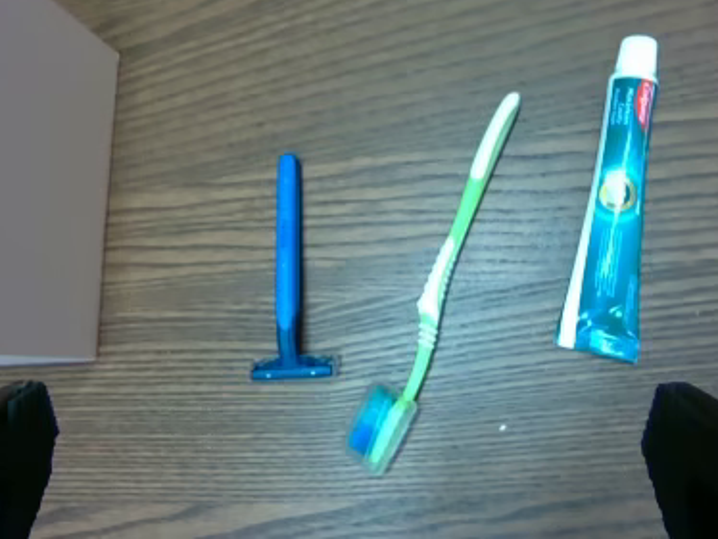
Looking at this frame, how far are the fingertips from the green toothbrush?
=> Around 193 millimetres.
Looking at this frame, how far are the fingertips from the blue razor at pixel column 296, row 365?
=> Around 203 millimetres.
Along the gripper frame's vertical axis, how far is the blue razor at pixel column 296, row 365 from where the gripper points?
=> Down 124 millimetres.
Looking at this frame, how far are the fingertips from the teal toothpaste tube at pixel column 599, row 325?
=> Around 204 millimetres.
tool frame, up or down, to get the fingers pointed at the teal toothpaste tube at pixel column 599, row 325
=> Down.
